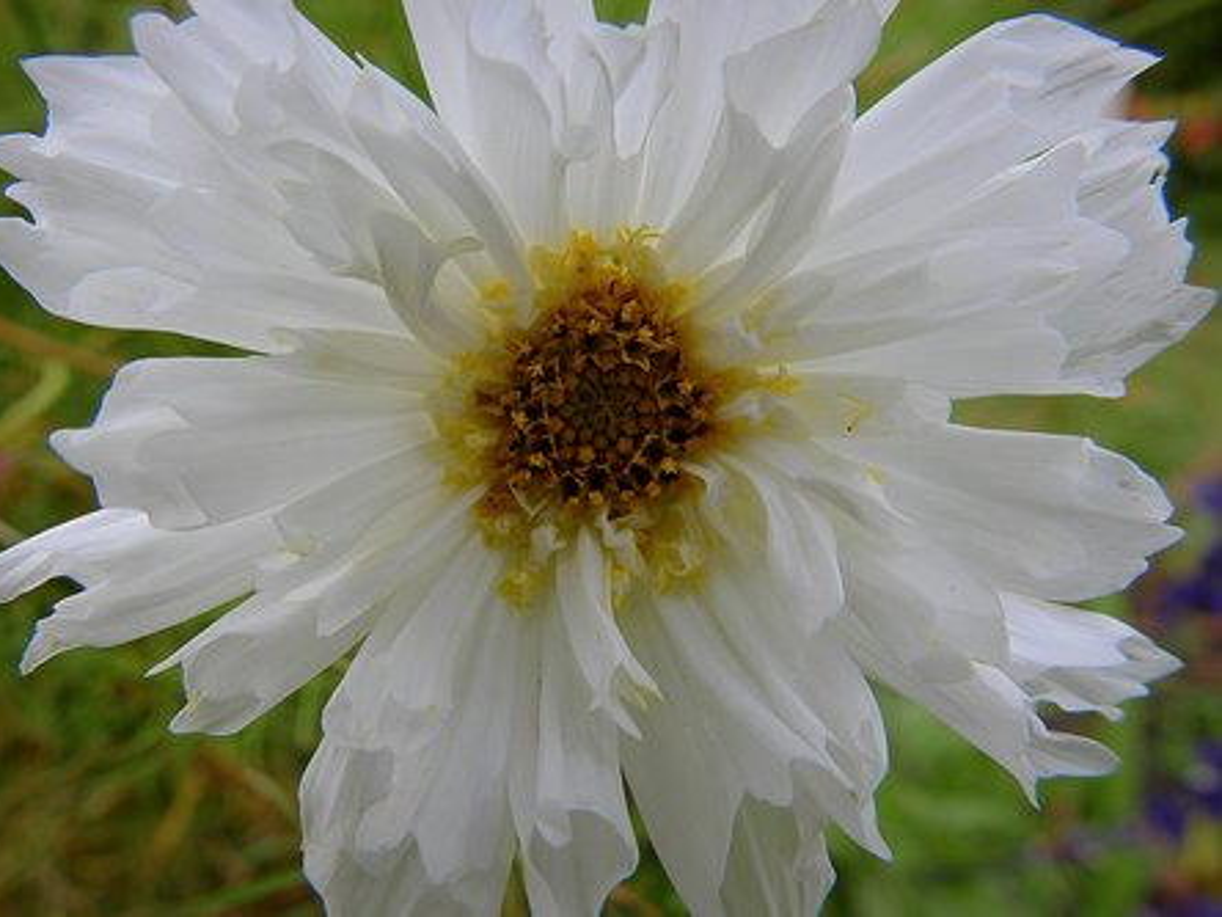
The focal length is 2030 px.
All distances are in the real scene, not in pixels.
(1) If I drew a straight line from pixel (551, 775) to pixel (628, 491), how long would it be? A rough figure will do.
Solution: 2 cm
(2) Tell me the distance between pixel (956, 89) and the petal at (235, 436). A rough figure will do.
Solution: 4 cm
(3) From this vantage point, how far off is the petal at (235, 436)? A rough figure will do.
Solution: 11 cm
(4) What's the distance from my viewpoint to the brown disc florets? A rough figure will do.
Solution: 12 cm
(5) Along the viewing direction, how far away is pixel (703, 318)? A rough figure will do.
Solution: 12 cm
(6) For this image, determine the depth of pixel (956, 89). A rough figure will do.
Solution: 11 cm
